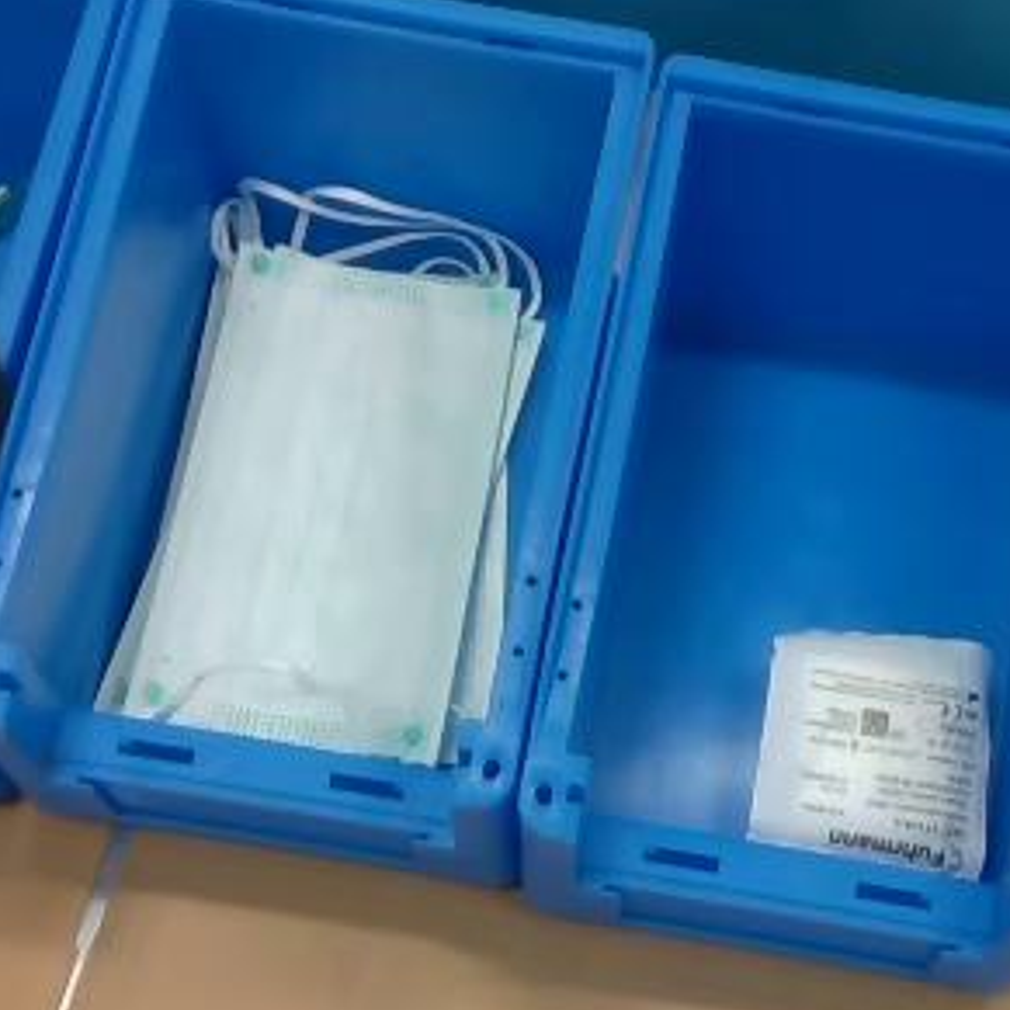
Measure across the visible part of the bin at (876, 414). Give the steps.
Real size ≈ 24.6 cm
Edges: (789, 948), (927, 102)
Apparent size = √((927 - 789)² + (948 - 102)²) = 857 px
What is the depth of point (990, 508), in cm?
70.8
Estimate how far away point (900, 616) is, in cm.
68.7
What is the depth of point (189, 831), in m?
0.651
